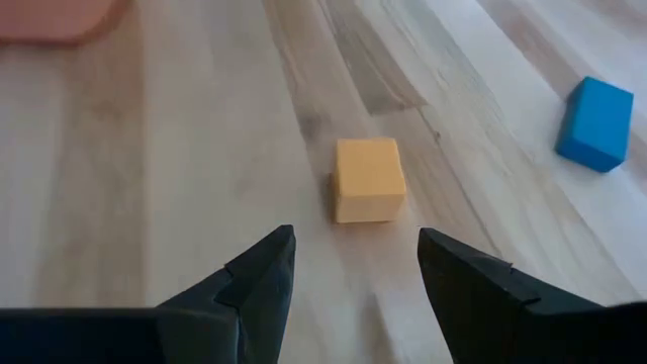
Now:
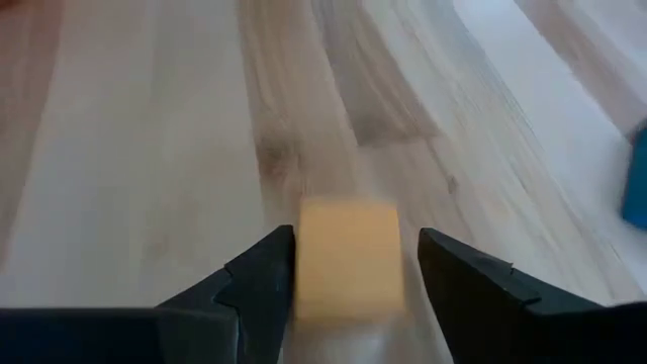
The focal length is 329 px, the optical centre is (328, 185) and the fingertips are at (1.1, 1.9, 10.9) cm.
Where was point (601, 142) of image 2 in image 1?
[545, 104]
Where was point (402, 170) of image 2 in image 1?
[401, 129]
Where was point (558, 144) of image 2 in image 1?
[513, 106]
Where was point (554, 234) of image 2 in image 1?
[509, 164]
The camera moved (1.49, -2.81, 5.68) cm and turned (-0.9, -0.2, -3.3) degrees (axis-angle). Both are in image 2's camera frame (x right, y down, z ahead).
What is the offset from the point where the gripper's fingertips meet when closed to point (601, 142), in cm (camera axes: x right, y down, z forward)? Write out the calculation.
Same point in image 1: (545, 104)
Lens distortion: small
Corrected for the turn = (545, 104) rotated by (0.9, 0.2, 3.3) degrees = (552, 111)
Disparity in x = 552 − 601 = -49 px
Pixels from centre = 552 − 328 = 224 px
Depth = (focal length × move right − pixels from centre × move ahead) / disparity = (329 × 1.49 − 224 × 5.68) / (-49) = (490.21 − 1272.32) / (-49) = -782.11 / (-49) = 16.0 cm
Right of the camera ≈ 13.5 cm
Down from the camera ≈ -2.1 cm
Offset = (right, down, depth) − fingertips = (13.5, -2.1, 16.0) − (1.1, 1.9, 10.9) = (12.4, -4.0, 5.1) cm
Between the fingers? no
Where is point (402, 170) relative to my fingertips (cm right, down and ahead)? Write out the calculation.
Same point in image 1: (401, 129)
Lens distortion: small
Corrected for the turn = (401, 129) rotated by (0.9, 0.2, 3.3) degrees = (406, 128)
Disparity in y = 128 − 170 = -42 px
Pixels from centre = 128 − 185 = -57 px
Depth = (focal length × move down − pixels from centre × move ahead) / disparity = (329 × (-2.81) − (-57) × 5.68) / (-42) = (-924.49 − (-323.76)) / (-42) = -600.73 / (-42) = 14.3 cm
Right of the camera = (x − centre x) × depth / focal length = (402 − 328) × 14.3 / 329 = 3.2 cm
Down from the camera = (y − centre y) × depth / focal length = (170 − 185) × 14.3 / 329 = -0.7 cm
Offset = (right, down, depth) − fingertips = (3.2, -0.7, 14.3) − (1.1, 1.9, 10.9) = (2.1, -2.6, 3.4) cm
Between the fingers? no
